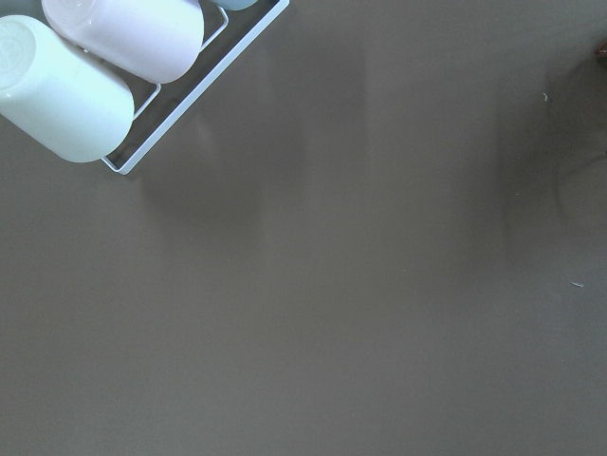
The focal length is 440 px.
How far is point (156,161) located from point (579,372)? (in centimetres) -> 41.7 cm.
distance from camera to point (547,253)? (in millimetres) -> 378 mm.
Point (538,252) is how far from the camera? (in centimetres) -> 37.9 cm.
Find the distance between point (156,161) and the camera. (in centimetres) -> 41.8 cm.
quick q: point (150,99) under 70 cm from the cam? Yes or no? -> Yes.
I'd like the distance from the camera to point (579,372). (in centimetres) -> 36.8 cm.
